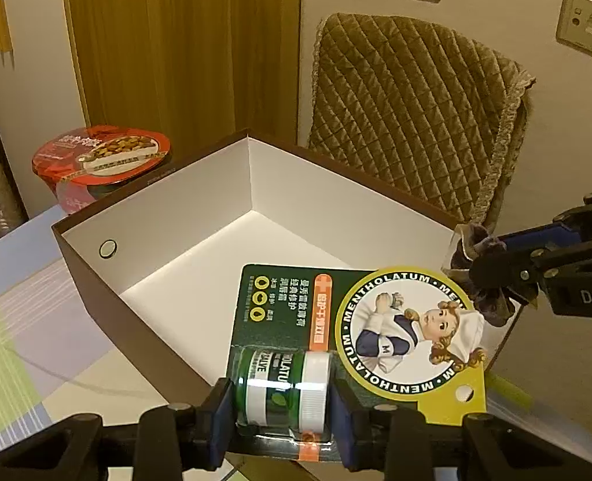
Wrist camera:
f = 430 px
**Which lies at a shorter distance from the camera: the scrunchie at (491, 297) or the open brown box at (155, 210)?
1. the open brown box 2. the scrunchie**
2.

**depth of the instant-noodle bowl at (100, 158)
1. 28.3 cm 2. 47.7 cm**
2.

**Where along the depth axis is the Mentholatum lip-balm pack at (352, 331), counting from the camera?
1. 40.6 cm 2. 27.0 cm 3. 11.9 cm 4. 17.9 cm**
4.

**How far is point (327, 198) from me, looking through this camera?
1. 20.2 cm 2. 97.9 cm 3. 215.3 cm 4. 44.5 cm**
4.

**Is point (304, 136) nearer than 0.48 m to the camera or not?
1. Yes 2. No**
2.

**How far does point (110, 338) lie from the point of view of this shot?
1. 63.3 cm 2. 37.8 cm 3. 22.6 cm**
2.

